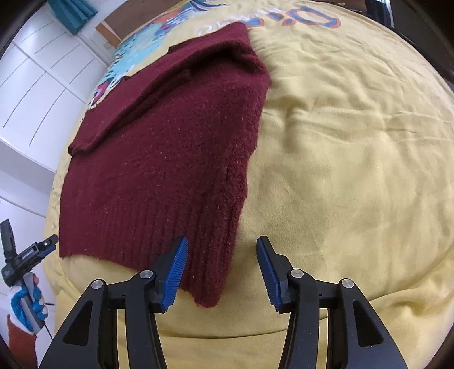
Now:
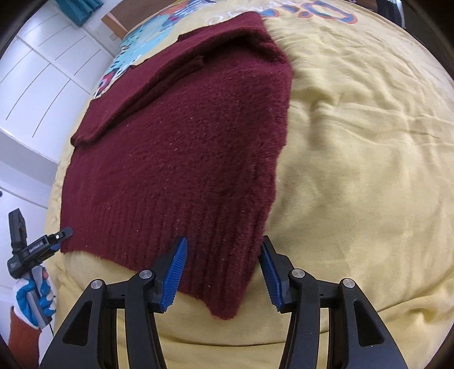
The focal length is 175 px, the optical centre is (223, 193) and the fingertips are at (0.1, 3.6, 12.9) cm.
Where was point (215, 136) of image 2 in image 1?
[199, 145]
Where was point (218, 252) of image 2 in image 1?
[200, 245]
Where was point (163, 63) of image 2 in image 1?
[155, 76]
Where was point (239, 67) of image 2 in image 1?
[222, 79]
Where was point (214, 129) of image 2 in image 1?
[198, 138]
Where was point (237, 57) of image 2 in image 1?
[221, 69]
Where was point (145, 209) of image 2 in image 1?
[139, 212]
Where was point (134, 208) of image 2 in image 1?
[130, 211]
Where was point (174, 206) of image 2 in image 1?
[165, 207]
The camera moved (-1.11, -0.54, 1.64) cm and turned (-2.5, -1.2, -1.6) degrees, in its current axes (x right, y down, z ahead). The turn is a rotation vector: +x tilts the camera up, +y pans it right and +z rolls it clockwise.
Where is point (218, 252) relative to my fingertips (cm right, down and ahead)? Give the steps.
Same point in image 1: (200, 245)
Lens distortion: small
Corrected for the turn = (200, 245) rotated by (2.5, 1.2, 1.6) degrees = (203, 236)
Shift in y = 236 - 252 = -16 px
Pixels from centre = 236 - 193 = 43 px
Depth = (focal length * move down - pixels from centre * move ahead) / shift = (175 * (-0.54) - 43 * 1.64) / (-16) = (-94.5 - 70.52) / (-16) = -165.02 / (-16) = 10.3 cm
Right of the camera = (x - centre x) * depth / focal length = (218 - 223) * 10.3 / 175 = -0.3 cm
Down from the camera = (y - centre y) * depth / focal length = (252 - 193) * 10.3 / 175 = 3.5 cm
From the fingertips = (right, down, depth) - fingertips = (-0.3, 3.5, 10.3) - (0.1, 3.6, 12.9) = (-0.4, -0.1, -2.6) cm
Would the fingertips close on that exact spot? maybe
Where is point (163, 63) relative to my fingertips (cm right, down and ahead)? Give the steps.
Same point in image 1: (155, 76)
Lens distortion: too large to triangulate
Estimated depth: about 19.4 cm
Right of the camera: about -8.8 cm
Down from the camera: about -19.2 cm
From the fingertips = (right, down, depth) - fingertips = (-8.8, -19.2, 19.4) - (0.1, 3.6, 12.9) = (-8.9, -22.8, 6.5) cm
Would the fingertips close on that exact spot? no
